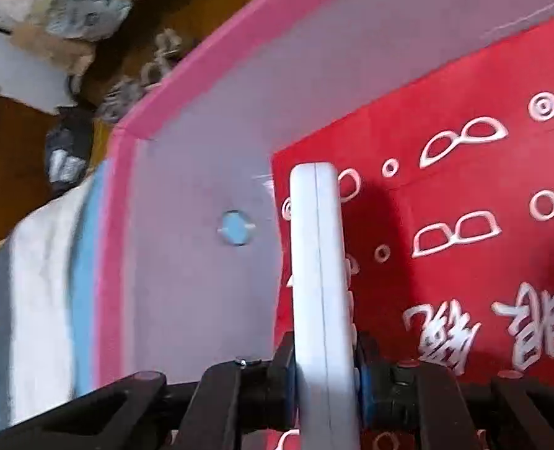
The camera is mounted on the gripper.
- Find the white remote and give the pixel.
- x=317, y=269
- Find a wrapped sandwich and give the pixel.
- No wrapped sandwich in this image.
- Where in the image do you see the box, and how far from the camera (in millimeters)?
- x=279, y=74, 169 mm
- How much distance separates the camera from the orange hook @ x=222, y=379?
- Not in frame.
